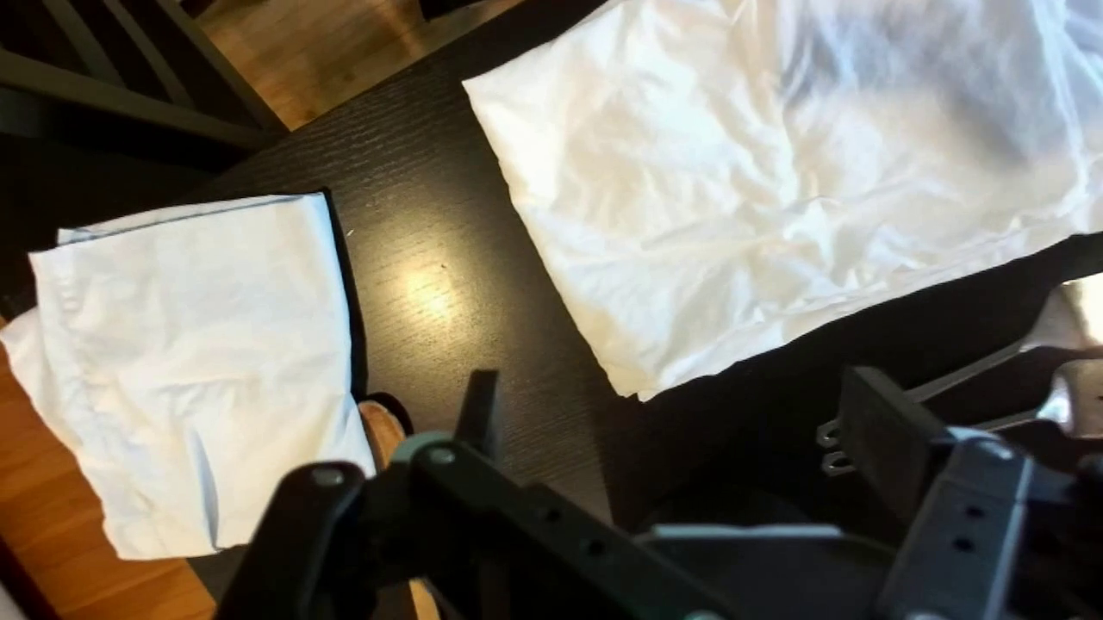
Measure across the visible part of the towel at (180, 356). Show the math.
True size: about 28.3 cm
Edge pixels: (151, 212), (219, 549)
Apparent size = sqrt((219 - 151)^2 + (549 - 212)^2) = 344 px
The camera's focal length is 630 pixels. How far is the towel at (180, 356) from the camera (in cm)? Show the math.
Distance = focal length * true size / apparent size = 630 * 28.3 / 344 = 51.8 cm
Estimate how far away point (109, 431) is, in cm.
49.5
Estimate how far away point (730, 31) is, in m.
0.404
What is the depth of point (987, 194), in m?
0.405
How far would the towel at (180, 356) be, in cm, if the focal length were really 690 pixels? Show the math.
Distance = focal length * true size / apparent size = 690 * 28.3 / 344 = 56.8 cm
